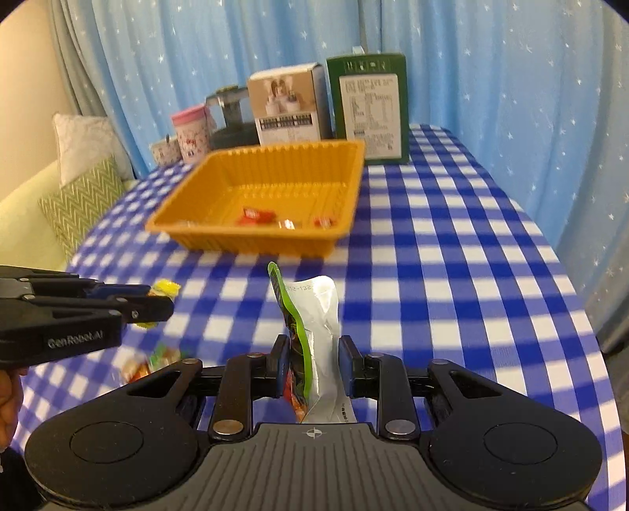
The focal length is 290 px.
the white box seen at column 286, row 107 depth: 50.5 centimetres
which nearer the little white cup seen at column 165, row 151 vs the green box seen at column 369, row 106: the green box
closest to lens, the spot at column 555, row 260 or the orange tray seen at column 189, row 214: the spot at column 555, row 260
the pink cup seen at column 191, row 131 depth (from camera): 60.5 centimetres
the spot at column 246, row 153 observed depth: 44.6 centimetres
